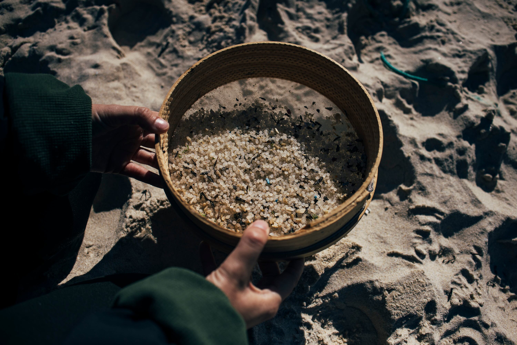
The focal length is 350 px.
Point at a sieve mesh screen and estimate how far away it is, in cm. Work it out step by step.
Position in the image: (265, 155)
Endpoints: (169, 152), (364, 158)
Size in the image = sqrt((364 - 169)^2 + (158 - 152)^2) = 195 px
Real size: about 24.1 cm
Distance from the camera = focal length * real size / size in the image = 350 * 24.1 / 195 = 43.3 cm
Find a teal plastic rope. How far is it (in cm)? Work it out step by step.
Position in the image: (401, 72)
Endpoints: (380, 59), (428, 82)
Size in the image = sqrt((428 - 380)^2 + (82 - 59)^2) = 53 px
Real size: about 8.4 cm
Distance from the camera = focal length * real size / size in the image = 350 * 8.4 / 53 = 55.5 cm
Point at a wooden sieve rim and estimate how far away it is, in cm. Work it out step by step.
Position in the image: (314, 223)
Endpoints: (159, 114), (371, 179)
Size in the image = sqrt((371 - 159)^2 + (179 - 114)^2) = 222 px
Real size: about 20.4 cm
Distance from the camera = focal length * real size / size in the image = 350 * 20.4 / 222 = 32.2 cm
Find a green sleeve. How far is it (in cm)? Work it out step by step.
Position in the image: (48, 132)
Endpoints: (35, 74), (62, 194)
Size in the image = sqrt((62 - 35)^2 + (194 - 74)^2) = 123 px
Real size: about 12.0 cm
Distance from the camera = focal length * real size / size in the image = 350 * 12.0 / 123 = 34.1 cm
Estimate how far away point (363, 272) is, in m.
0.437
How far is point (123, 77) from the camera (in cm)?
54.5
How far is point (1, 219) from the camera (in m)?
0.358
